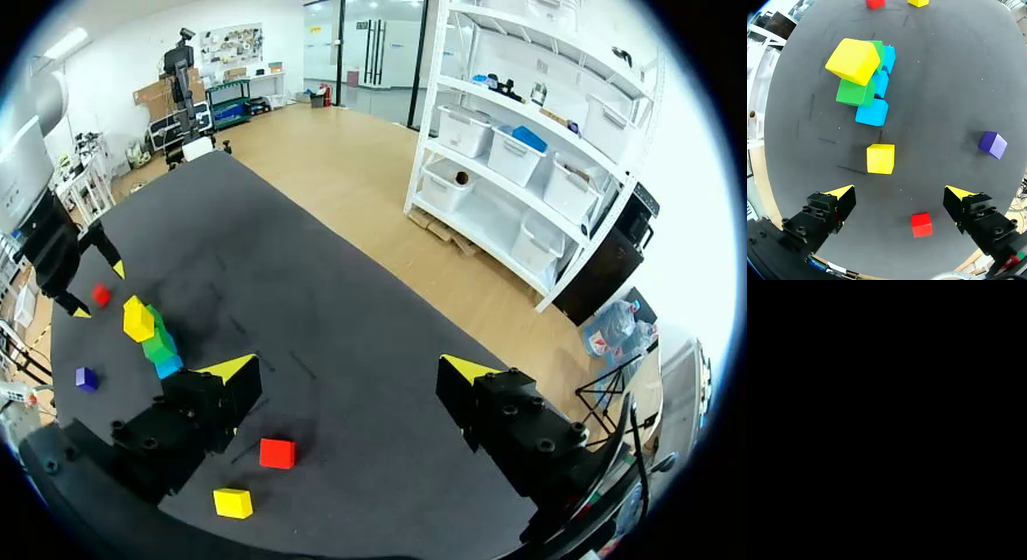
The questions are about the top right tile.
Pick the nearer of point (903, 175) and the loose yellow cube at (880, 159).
the loose yellow cube at (880, 159)

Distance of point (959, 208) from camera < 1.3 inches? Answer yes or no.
no

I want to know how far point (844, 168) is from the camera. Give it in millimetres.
183 millimetres

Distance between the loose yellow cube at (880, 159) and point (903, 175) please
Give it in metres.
0.05 metres

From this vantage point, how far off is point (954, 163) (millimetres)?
158 millimetres

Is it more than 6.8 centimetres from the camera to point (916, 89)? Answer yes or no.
yes

